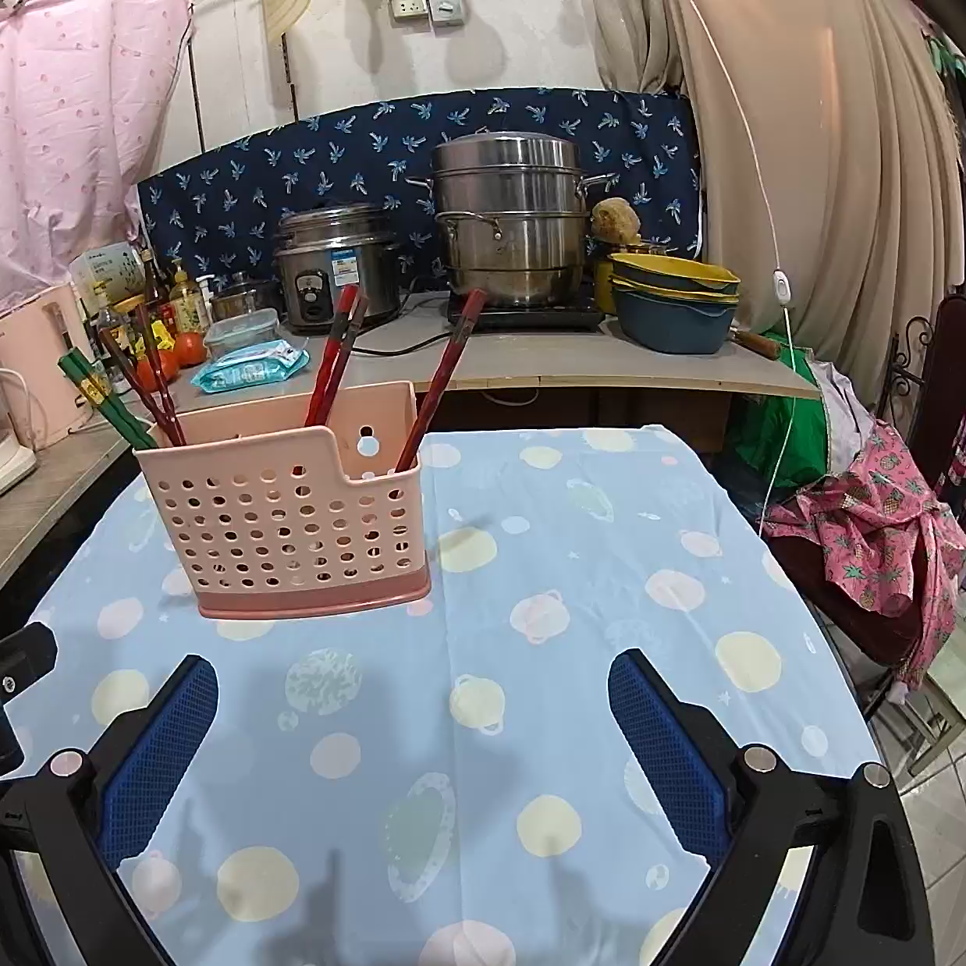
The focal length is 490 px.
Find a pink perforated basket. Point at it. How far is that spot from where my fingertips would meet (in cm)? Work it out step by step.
Where the fingertips would meet: pixel (419, 658), depth: about 12.9 cm
Pink perforated basket: pixel (284, 519), depth: about 30.4 cm
Forward = object depth - fingertip depth = 30.4 - 12.9 = 17.5 cm
Right of the fingertips: about -8.6 cm
Down from the fingertips: about -4.0 cm
Total distance = sqrt(forward^2 + right^2 + down^2) = sqrt(17.5^2 + (-8.6)^2 + (-4.0)^2) = 19.9 cm
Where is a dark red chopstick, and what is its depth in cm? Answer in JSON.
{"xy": [474, 300], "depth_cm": 28.7}
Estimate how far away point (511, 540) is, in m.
0.397
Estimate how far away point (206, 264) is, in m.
1.117
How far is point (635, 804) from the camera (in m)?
0.210
